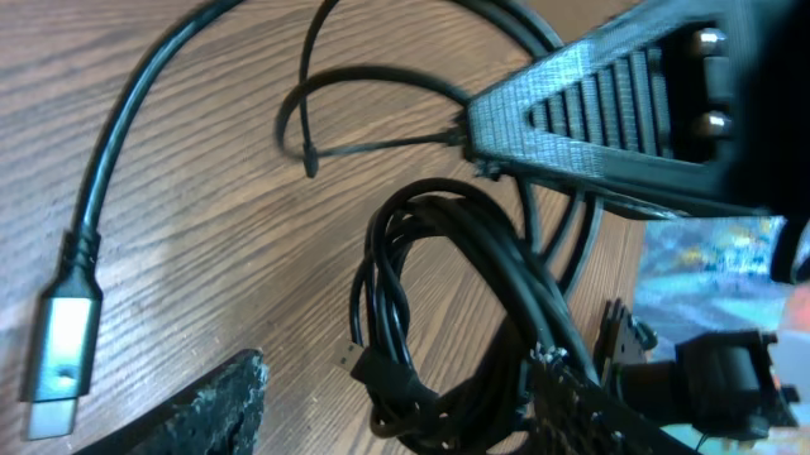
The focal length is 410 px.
(1) How far to the left or right of where the gripper is pointing is the plug at pixel (68, 311)? Report lengths in cm.
Solution: 15.0 centimeters to the left
(2) Distance from the jaw tips to the plug at pixel (68, 311) along the approach axis? Report lengths in cm.
Solution: 7.5 centimeters
